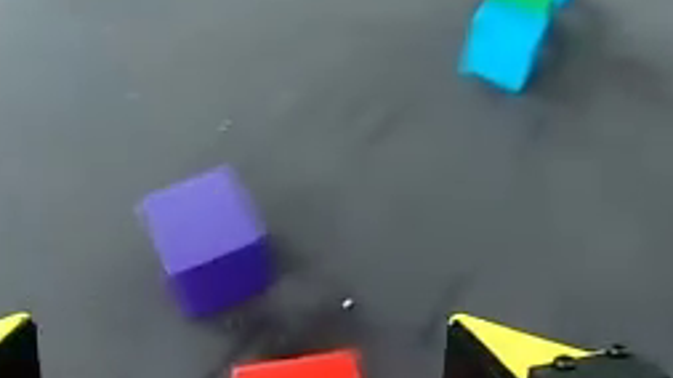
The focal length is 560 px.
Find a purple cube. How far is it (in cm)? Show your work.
Position in the image: (200, 219)
Edges: (185, 182), (236, 302)
Size in the image = √((236 − 185)² + (302 − 182)²) = 130 px
Real size ≈ 4.1 cm
Depth = focal length × real size / size in the image = 560 × 4.1 / 130 = 17.7 cm
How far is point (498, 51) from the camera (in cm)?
23.1
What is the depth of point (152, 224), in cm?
16.2
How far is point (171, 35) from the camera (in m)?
0.280
